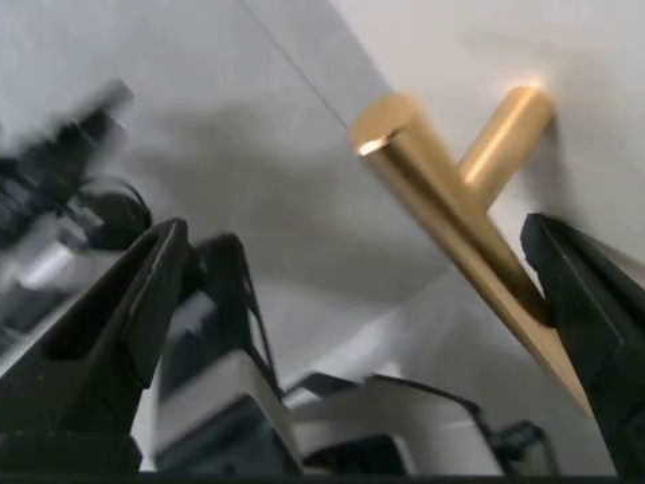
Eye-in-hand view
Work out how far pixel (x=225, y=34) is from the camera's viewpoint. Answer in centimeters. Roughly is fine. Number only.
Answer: 53
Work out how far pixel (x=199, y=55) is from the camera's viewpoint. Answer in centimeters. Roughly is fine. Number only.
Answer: 55
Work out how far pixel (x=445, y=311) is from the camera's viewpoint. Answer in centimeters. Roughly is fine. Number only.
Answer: 85
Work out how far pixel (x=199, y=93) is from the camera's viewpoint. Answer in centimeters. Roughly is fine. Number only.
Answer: 58
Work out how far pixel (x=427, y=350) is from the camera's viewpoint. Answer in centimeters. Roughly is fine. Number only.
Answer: 82
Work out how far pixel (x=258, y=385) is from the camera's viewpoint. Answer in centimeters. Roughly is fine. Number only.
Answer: 41
